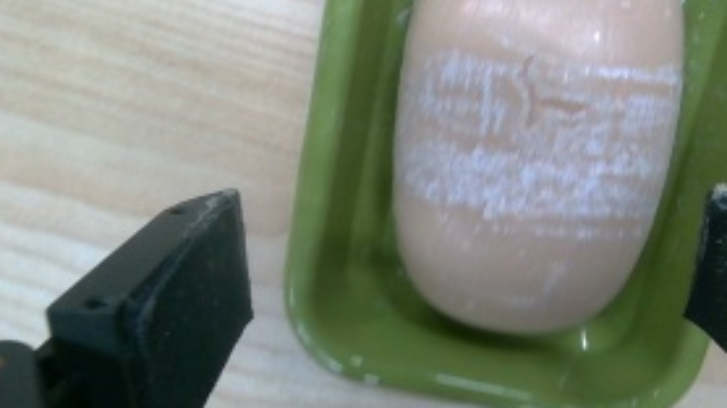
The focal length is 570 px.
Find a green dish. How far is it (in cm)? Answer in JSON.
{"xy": [336, 192], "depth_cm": 12.2}
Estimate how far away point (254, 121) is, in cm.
14.7
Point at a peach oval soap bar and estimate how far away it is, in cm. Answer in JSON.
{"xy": [540, 113], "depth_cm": 11.0}
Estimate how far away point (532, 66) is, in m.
0.11
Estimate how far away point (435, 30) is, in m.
0.11
